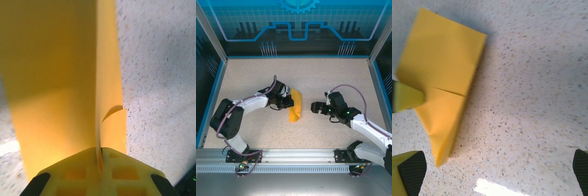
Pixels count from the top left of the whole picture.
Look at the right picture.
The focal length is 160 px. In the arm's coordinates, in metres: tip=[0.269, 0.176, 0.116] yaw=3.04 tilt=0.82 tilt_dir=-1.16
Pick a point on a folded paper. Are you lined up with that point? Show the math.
Folded paper: pixel (443, 65)
Where the gripper would land if lowered straight down: (542, 147)
Gap right in the picture ≈ -0.109 m
Gap up in the picture ≈ 0.105 m
Picture right, in the arm's axes = (cos(yaw), sin(yaw)) = (cos(3.04), sin(3.04)) = (-0.995, 0.101)
Picture up, in the arm's axes = (-sin(yaw), cos(yaw)) = (-0.101, -0.995)
Move = gap right × picture right + gap up × picture up = -0.109 × (-0.995, 0.101) + 0.105 × (-0.101, -0.995) = (0.098, -0.115) m
Goal = tip + move = (0.269, 0.176) + (0.098, -0.115) = (0.367, 0.061) m
Distance to move = √(0.098² + (-0.115)²) = 0.151 m
Lined up (within 0.02 m)? 0.151 ≥ 0.02, so no
